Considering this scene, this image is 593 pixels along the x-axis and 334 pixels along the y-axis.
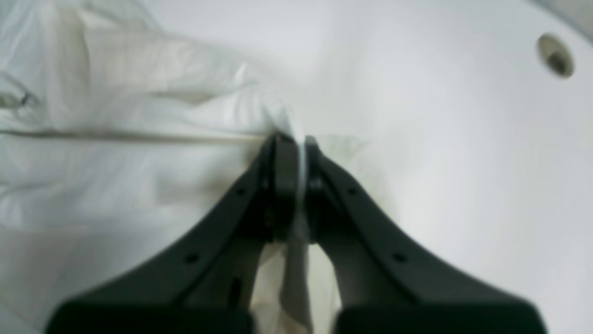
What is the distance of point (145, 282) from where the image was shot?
5.0cm

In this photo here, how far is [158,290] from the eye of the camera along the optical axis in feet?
0.160
